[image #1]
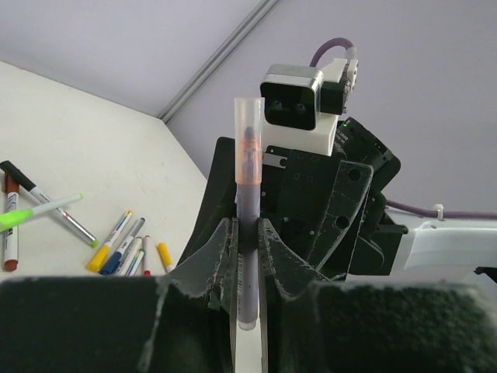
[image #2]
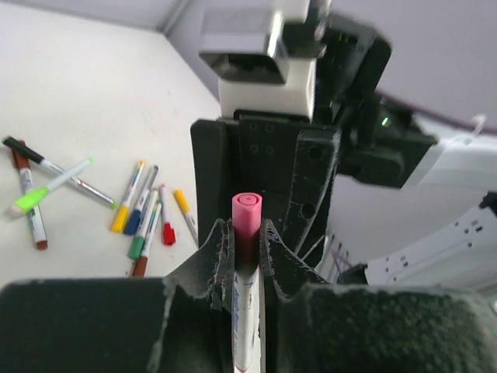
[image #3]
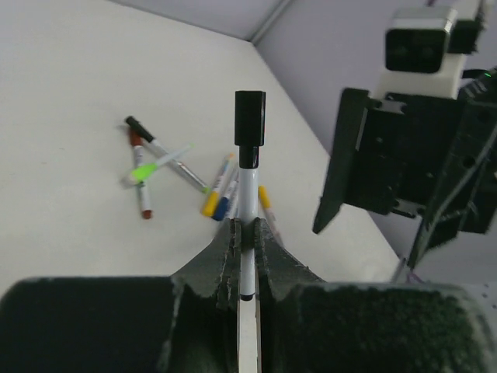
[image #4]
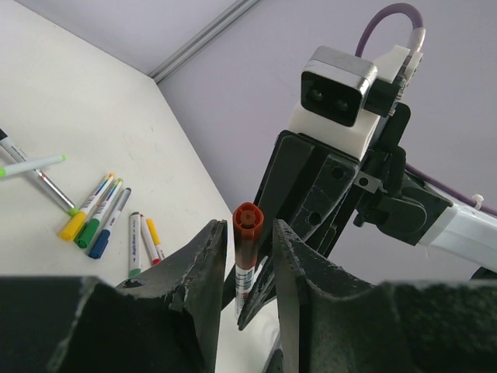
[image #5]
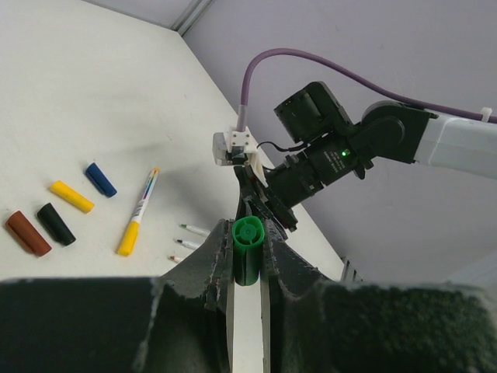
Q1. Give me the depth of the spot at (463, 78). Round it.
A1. That's 0.58 metres.

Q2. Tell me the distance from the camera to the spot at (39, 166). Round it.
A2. 0.30 metres.

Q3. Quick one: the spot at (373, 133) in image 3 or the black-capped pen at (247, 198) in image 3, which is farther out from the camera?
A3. Looks like the spot at (373, 133) in image 3.

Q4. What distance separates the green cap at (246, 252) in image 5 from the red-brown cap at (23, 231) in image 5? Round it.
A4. Somewhere around 0.23 metres.

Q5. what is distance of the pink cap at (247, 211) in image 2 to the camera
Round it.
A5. Somewhere near 0.12 metres.

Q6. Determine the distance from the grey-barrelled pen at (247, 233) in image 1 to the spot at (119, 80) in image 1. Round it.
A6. It's about 0.73 metres.

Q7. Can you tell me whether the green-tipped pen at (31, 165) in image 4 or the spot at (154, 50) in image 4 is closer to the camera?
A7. The green-tipped pen at (31, 165) in image 4 is nearer.

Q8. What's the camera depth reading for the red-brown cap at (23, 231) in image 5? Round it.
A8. Roughly 0.25 metres.

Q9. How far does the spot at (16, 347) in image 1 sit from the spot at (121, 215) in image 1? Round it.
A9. The distance is about 0.48 metres.

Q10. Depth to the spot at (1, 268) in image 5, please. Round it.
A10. Around 0.23 metres.

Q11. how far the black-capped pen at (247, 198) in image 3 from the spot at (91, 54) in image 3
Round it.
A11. Around 0.42 metres.

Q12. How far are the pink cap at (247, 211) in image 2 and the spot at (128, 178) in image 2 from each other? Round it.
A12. They're about 0.38 metres apart.

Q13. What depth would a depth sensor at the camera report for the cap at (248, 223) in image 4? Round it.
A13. About 0.12 metres.

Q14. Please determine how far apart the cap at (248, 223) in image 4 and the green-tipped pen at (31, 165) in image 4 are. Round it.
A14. roughly 0.28 metres

